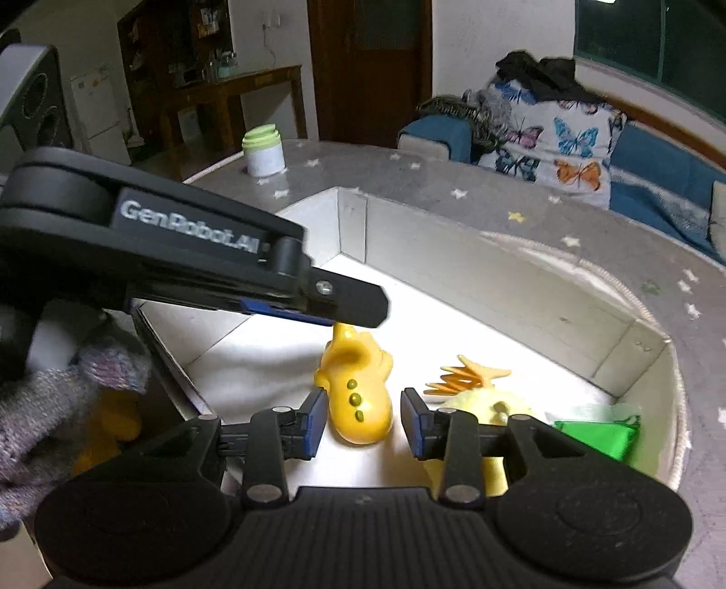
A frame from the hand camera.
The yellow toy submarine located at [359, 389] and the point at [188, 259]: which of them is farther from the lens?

That would be the yellow toy submarine located at [359, 389].

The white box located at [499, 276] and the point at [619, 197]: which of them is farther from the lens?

That would be the point at [619, 197].

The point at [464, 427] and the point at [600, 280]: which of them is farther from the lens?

That would be the point at [600, 280].

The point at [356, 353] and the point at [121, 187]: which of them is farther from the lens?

That would be the point at [356, 353].

